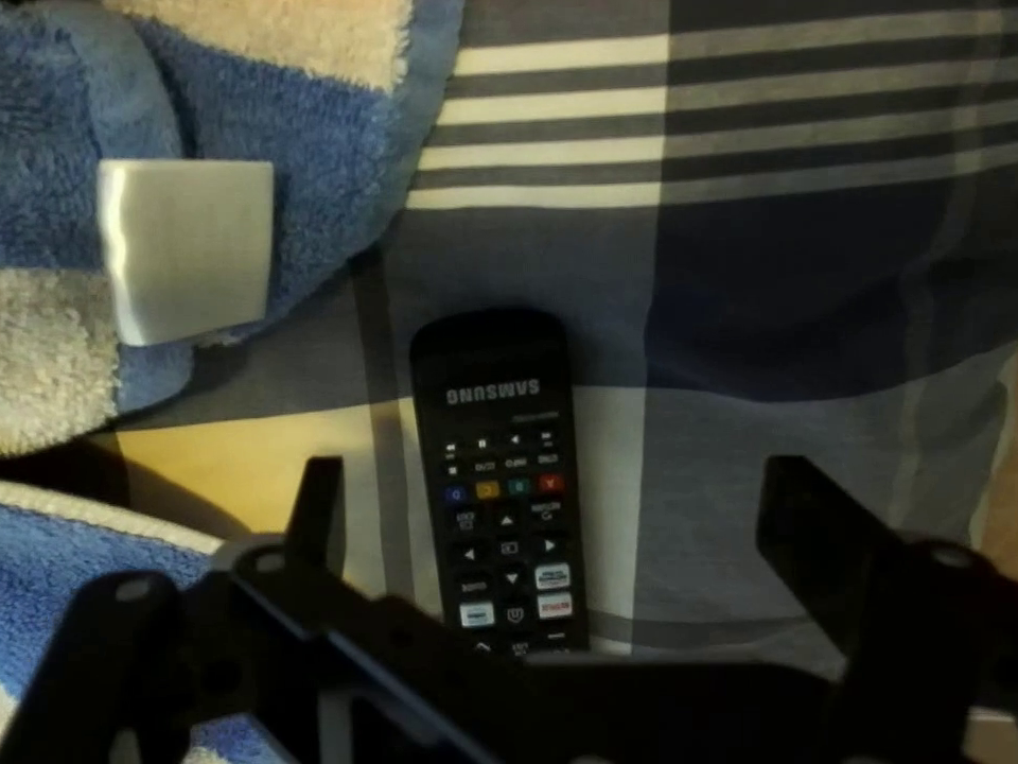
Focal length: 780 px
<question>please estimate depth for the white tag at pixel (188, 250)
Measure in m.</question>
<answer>0.156 meters.</answer>
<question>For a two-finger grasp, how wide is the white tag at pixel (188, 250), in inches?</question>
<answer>1.3 inches.</answer>
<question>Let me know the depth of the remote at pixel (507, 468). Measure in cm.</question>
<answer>21.4 centimeters.</answer>
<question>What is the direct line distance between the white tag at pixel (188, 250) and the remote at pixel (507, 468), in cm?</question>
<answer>10.5 centimeters.</answer>
